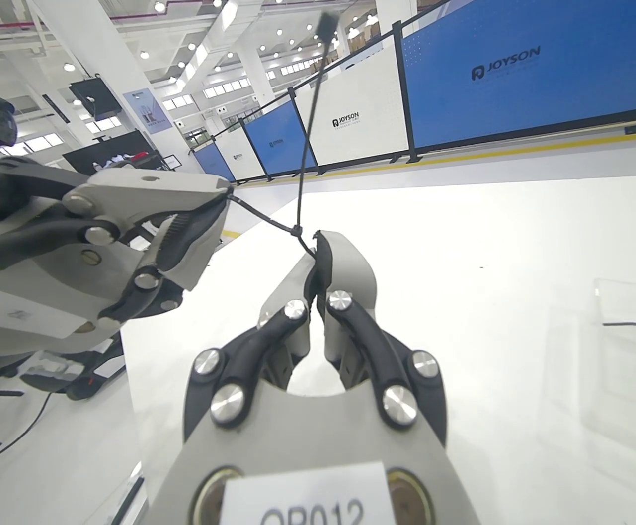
Looking through the camera, point <528, 158> is about 1.50 metres away.
For point <295, 241> versus point <198, 219>, the deeper object is point <295, 241>.
From the viewpoint of this photo, point <95, 461> is 0.87 metres away.
Point <282, 158> is at a depth of 3.35 metres.
Seen from the camera, point <343, 93> lies at a depth of 2.24 metres.
The distance of point <282, 158> from point <343, 93> is about 1.43 metres.
